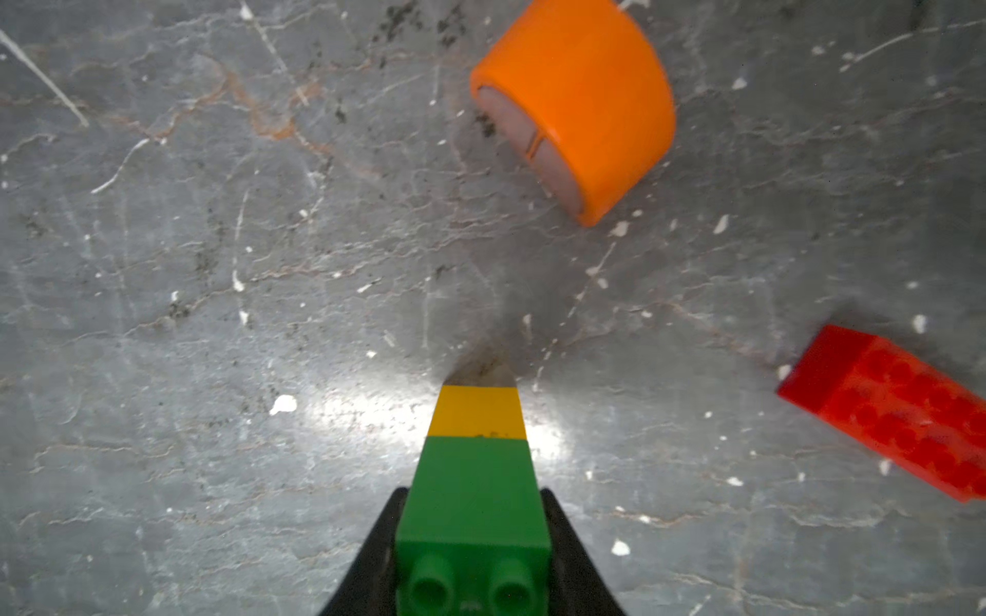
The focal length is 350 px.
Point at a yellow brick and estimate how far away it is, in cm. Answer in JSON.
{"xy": [476, 410], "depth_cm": 12.3}
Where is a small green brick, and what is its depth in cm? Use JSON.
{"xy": [471, 479], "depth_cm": 9.0}
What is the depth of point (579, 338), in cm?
13.7
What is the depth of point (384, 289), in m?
0.14
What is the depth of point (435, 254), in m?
0.13
